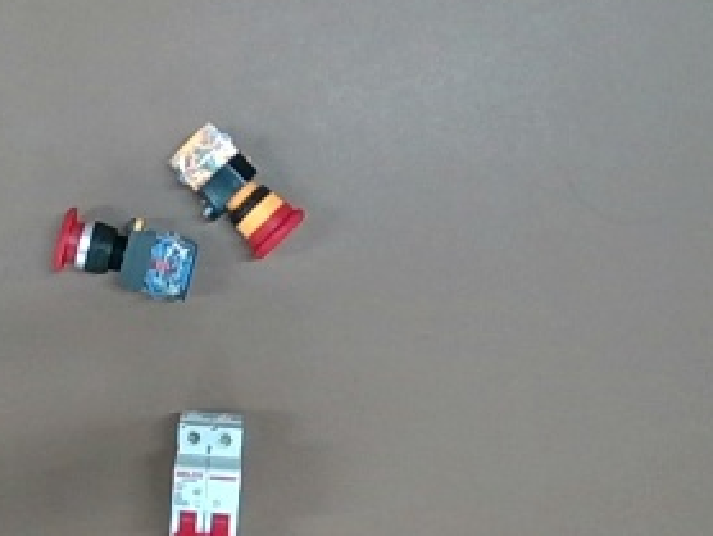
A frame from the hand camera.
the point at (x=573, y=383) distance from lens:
23.9 in
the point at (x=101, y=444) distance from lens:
22.7 in
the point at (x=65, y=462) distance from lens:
22.6 in
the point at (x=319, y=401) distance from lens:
23.2 in
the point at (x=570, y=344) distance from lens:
23.8 in
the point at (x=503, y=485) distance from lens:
23.9 in
